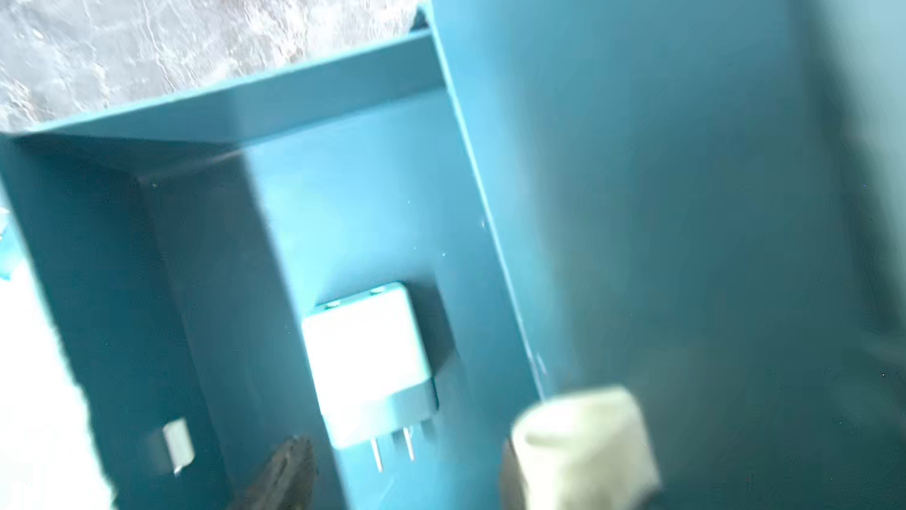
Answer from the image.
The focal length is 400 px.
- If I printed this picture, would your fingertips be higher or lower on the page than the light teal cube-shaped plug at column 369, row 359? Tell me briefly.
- The fingertips are lower in the picture.
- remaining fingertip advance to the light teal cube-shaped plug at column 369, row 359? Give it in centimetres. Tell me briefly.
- Roughly 4.6 centimetres ahead of the tips.
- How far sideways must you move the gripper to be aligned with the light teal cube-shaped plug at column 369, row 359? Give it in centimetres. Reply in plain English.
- 1.4 centimetres left to line up with the light teal cube-shaped plug at column 369, row 359.
